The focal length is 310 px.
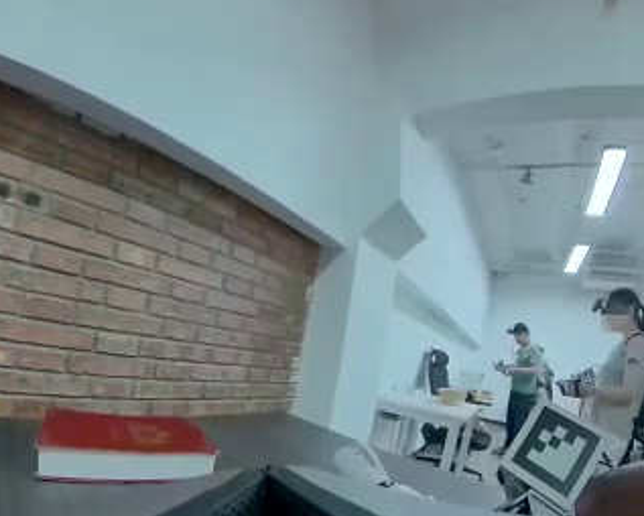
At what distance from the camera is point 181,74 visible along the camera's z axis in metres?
0.718

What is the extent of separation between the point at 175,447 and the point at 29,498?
0.233 metres

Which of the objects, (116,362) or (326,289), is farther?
(326,289)

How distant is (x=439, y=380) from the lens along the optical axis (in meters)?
2.656

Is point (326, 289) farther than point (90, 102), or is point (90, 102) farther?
point (326, 289)

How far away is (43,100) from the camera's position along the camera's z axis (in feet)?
1.737

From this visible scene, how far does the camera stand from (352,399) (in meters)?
1.271

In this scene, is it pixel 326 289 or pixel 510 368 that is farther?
pixel 510 368

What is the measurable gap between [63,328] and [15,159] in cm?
41.7

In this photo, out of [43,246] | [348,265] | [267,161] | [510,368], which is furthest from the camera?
[510,368]

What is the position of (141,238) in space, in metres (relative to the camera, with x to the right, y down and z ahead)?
(-0.484, -0.065, 0.745)

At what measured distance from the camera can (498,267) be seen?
576.4 cm

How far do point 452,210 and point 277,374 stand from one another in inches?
101.30

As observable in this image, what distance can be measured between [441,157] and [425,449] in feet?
8.920

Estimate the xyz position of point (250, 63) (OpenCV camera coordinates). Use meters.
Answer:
(-0.209, -0.639, 0.923)

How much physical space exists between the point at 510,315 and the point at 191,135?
20.587 feet

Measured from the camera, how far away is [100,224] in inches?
25.83

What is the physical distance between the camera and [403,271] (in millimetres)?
1874

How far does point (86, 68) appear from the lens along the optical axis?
0.515 metres

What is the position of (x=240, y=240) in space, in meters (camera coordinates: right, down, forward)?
(-0.279, -0.064, 1.043)

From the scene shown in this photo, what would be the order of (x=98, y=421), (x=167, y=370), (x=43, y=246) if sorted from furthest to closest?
(x=167, y=370)
(x=43, y=246)
(x=98, y=421)

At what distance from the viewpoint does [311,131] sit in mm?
1169

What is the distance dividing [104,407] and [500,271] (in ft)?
21.679
